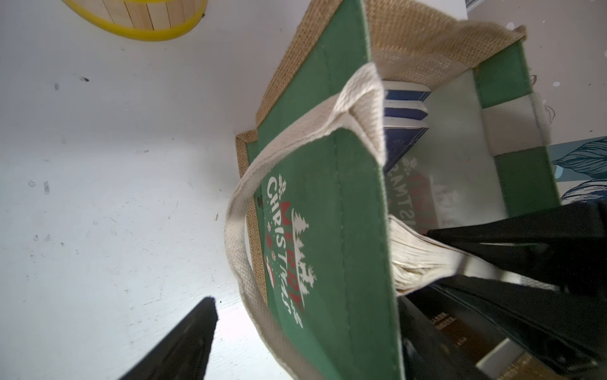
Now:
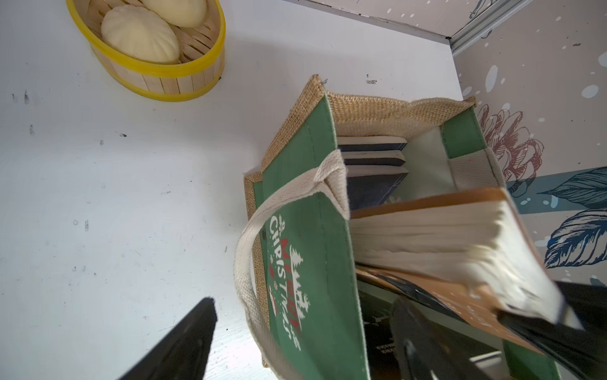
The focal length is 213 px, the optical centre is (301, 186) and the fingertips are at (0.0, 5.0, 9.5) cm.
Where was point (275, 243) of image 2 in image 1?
[274, 209]
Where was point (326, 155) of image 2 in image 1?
[354, 72]
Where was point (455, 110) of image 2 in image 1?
[499, 45]
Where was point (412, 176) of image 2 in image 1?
[432, 133]
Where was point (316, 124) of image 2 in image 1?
[337, 37]
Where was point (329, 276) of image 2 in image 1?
[346, 244]
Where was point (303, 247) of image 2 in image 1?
[310, 210]
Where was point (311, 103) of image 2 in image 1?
[332, 3]
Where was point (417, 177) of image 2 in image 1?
[437, 134]
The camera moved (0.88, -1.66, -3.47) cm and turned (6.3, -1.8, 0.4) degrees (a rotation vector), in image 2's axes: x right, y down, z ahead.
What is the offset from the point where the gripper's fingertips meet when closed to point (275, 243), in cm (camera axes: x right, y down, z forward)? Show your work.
Same point in image 1: (274, 209)
Lens distortion: small, but non-square pixels can throw off triangulation
Depth by eye ≈ 22.7 cm
Right of the camera ≈ -2.8 cm
Down from the camera ≈ 5.8 cm
Offset = (right, down, depth) − fingertips = (-2.8, 5.8, 22.7) − (0.0, 5.0, 9.5) = (-2.8, 0.8, 13.2) cm
Is that point where the fingertips would close? no
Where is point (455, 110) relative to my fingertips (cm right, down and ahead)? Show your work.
Same point in image 1: (499, 45)
Lens distortion: small
Corrected for the turn = (499, 45) rotated by (-6.3, 1.8, -0.4) degrees = (498, 72)
Parallax in x = 498 − 455 = 43 px
Pixels from centre = 498 − 301 = 197 px
Depth = (focal length × move right − pixels from centre × move ahead) ÷ parallax = (213 × 0.88 − 197 × (-3.47)) ÷ 43 = (187.44 − (-683.59)) ÷ 43 = 871.03 ÷ 43 = 20.3 cm
Right of the camera ≈ 14.6 cm
Down from the camera ≈ -6.7 cm
Offset = (right, down, depth) − fingertips = (14.6, -6.7, 20.3) − (0.0, 5.0, 9.5) = (14.6, -11.7, 10.8) cm
Is that point where the fingertips would close? no
